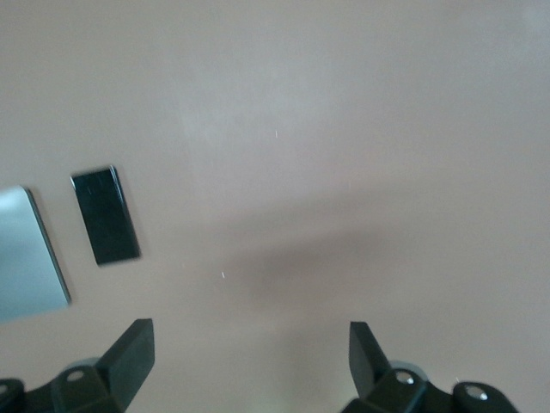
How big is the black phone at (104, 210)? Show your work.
True size ≈ 15.1 cm
Edge pixels: (92, 171), (119, 260)
Size in the image = √((119 - 92)² + (260 - 171)²) = 93 px
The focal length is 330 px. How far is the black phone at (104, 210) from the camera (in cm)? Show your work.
Depth = focal length · true size / size in the image = 330 · 15.1 / 93 = 53.6 cm
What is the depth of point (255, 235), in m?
0.555
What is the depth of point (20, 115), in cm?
52.0
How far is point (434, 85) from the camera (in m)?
0.517
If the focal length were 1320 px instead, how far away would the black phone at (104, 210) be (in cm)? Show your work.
Depth = focal length · true size / size in the image = 1320 · 15.1 / 93 = 214.3 cm
